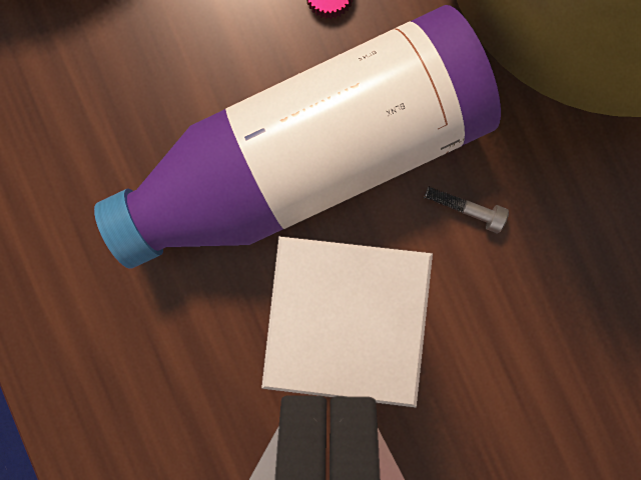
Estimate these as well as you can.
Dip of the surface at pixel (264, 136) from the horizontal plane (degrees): 10 deg
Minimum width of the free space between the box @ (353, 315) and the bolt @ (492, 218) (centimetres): 2.9cm
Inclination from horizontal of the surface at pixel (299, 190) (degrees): 43 deg
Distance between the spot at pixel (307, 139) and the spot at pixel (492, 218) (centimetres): 9.2cm
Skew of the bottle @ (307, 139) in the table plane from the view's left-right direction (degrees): 25 deg
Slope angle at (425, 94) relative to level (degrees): 15 deg
